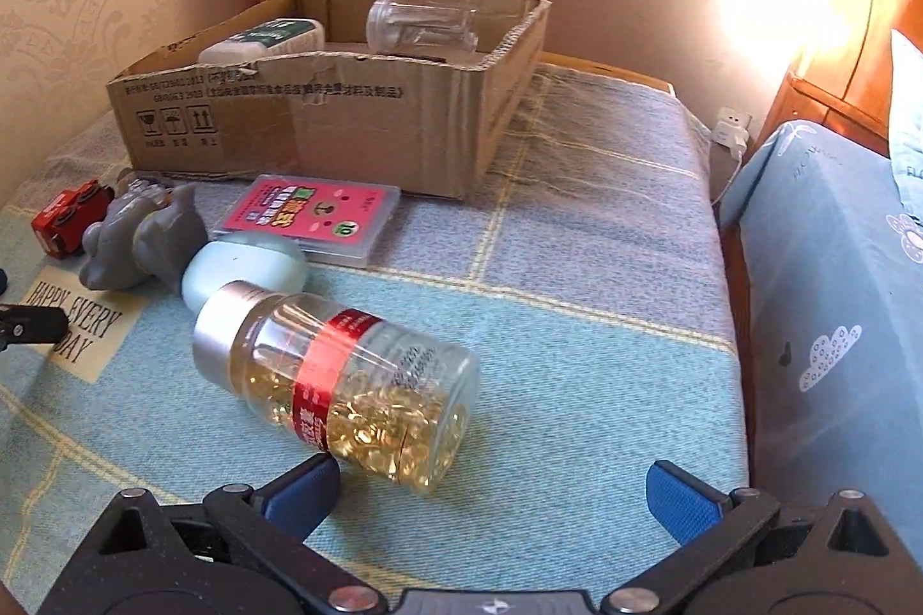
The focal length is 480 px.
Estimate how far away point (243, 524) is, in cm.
7.2
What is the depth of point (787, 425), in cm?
58.4
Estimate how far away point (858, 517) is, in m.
0.068
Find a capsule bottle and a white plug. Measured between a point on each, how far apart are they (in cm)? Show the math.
Capsule bottle: at (338, 383), depth ≈ 12.4 cm
White plug: at (732, 131), depth ≈ 98.3 cm
Offset across the image ≈ 84.2 cm
Depth offset = 98.3 - 12.4 = 85.9 cm
Straight-line distance = sqrt(offset across the image^2 + depth offset^2) = sqrt(84.2^2 + 85.9^2) = 120.3 cm
